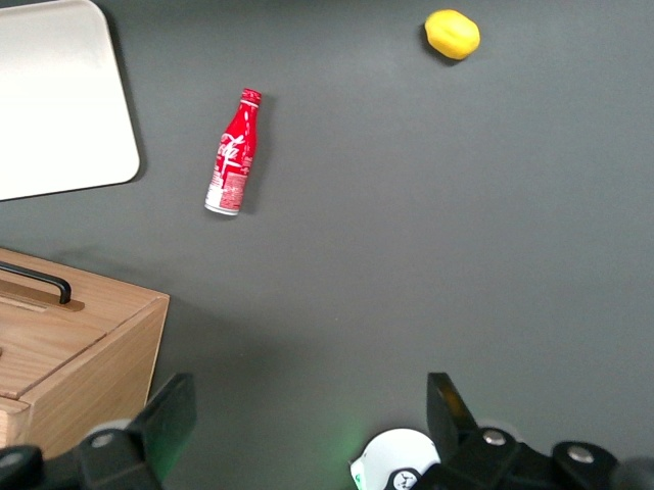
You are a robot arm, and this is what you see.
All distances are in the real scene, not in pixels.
[request] How much is the distance from the spot at pixel (401,22) to the spot at pixel (625,67)? Tell me briefly.
[reply] Somewhere around 0.339 meters.
[request] How much is the distance from the spot at pixel (437,241) to the spot at pixel (108,112)? Tell me briefly.
[reply] Somewhere around 0.556 meters.
[request] How much is the distance from the spot at pixel (282,383) to the spot at pixel (497,363)? Tell me briefly.
[reply] Somewhere around 0.372 meters.
[request] For this image, determine the depth of the spot at pixel (625,67). Tell me briefly.
[reply] About 0.577 meters.
[request] Let me know the depth of the spot at pixel (282,383). Tell me briefly.
[reply] 0.685 meters.
[request] Where along the depth axis is the spot at pixel (497,363), counting from the camera? Tell me briefly.
[reply] That's 0.675 meters.
[request] distance from camera to the spot at pixel (401,22)? Tell me briefly.
[reply] Roughly 0.571 meters from the viewpoint.
[request] From where this photo was taken, how far away is the spot at pixel (108,112)? Tell me briefly.
[reply] 0.609 meters.
